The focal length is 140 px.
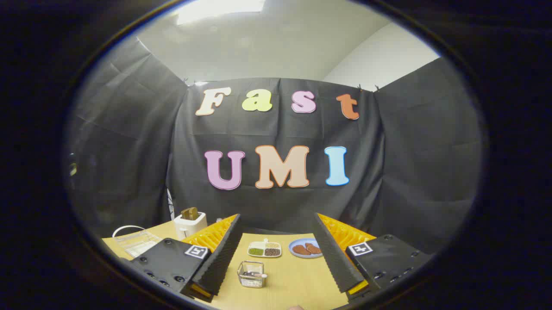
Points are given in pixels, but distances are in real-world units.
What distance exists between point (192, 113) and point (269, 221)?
114.4cm

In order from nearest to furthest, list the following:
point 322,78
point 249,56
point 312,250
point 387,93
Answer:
1. point 312,250
2. point 387,93
3. point 249,56
4. point 322,78

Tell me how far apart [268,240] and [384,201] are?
843 millimetres

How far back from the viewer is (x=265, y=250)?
51.8 cm

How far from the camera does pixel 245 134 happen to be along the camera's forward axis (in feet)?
3.10

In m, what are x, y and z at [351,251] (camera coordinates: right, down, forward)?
(0.045, 0.066, 0.061)

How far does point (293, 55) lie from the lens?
158.1cm

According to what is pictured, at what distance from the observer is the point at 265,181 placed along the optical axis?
34.53 inches

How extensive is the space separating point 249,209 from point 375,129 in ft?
3.75

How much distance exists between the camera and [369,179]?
83.9cm

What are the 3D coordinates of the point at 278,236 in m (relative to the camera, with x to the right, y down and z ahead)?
(-0.004, 0.494, 0.696)

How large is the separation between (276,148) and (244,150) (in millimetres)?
210

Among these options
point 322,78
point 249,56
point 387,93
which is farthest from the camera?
point 322,78

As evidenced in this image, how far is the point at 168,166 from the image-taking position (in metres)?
0.88

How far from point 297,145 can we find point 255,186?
0.41 m

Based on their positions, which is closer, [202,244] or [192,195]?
[202,244]

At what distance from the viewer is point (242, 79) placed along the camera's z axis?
107.3cm

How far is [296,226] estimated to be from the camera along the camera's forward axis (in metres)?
0.81

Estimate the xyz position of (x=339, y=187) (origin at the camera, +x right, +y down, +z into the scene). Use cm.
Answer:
(39.7, 20.7, 85.2)

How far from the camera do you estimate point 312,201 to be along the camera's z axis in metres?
0.84

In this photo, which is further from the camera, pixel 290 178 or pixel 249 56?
pixel 249 56

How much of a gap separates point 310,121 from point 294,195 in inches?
23.50

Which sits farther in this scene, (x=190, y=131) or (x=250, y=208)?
(x=190, y=131)
